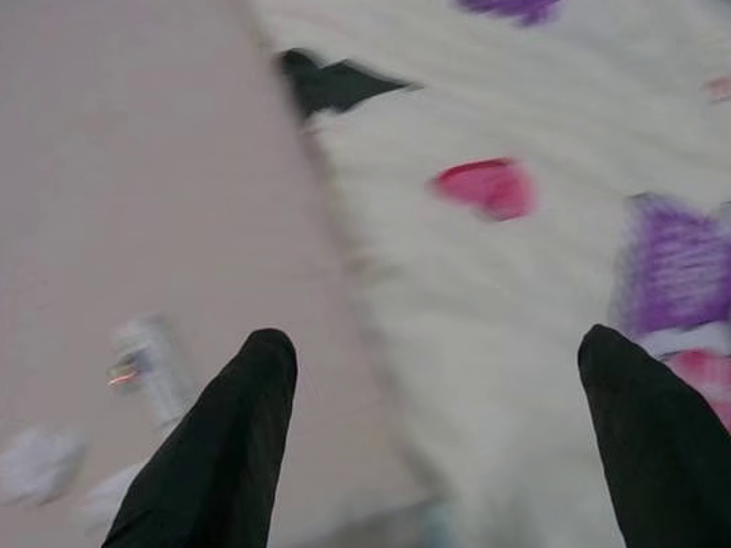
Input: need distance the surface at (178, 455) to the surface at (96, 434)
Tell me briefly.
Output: It comes to 36.2 centimetres.
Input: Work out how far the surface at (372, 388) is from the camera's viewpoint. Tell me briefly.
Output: The depth is 37.7 centimetres.
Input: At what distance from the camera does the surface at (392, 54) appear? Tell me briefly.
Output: I'd estimate 52.6 centimetres.
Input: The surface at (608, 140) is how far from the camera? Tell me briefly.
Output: 42.2 centimetres, roughly.
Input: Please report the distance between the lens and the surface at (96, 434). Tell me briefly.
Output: Depth: 38.4 centimetres.
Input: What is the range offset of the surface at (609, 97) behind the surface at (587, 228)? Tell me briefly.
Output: About 7.7 centimetres.
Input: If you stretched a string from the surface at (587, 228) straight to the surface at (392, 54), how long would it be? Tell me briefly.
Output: I get 26.3 centimetres.
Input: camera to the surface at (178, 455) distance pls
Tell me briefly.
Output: 7.0 centimetres or so.
